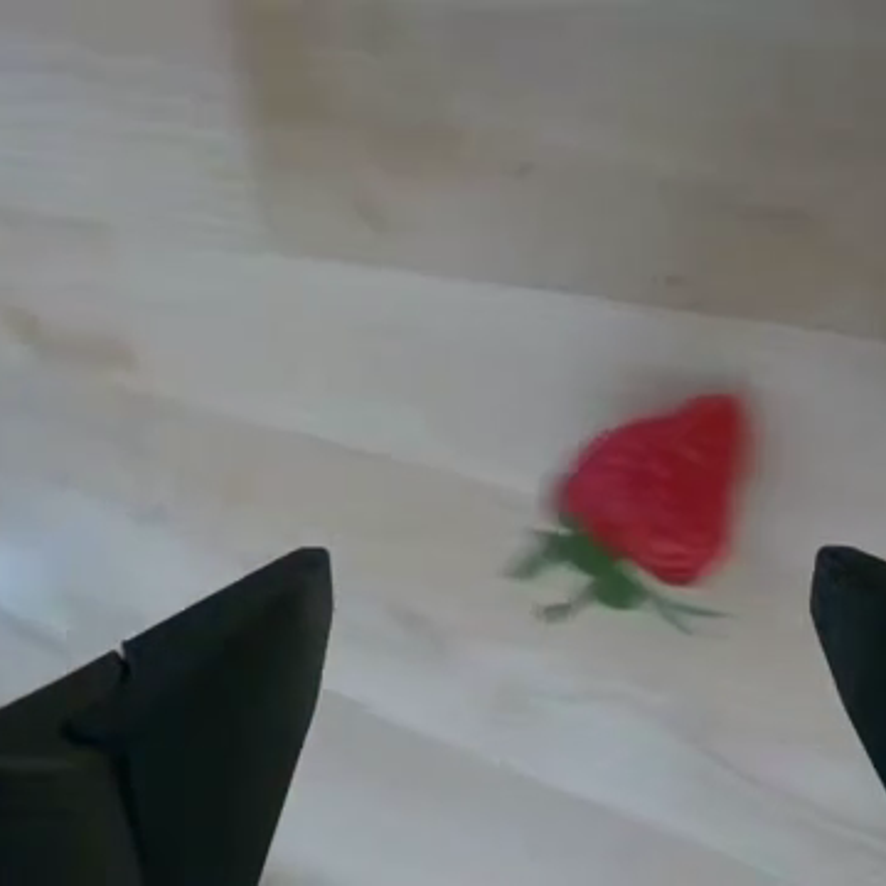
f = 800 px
Query: What lateral offset separates the red strawberry from the gripper's fingertips?
Result: right by 1.4 cm
Query: Along the gripper's forward direction, how far do the fingertips have left to the red strawberry?
Result: about 2.9 cm
